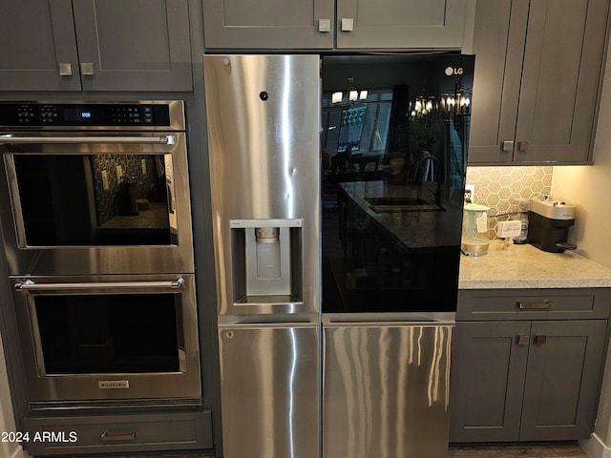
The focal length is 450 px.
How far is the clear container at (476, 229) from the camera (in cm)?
234.2
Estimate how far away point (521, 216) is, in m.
2.488
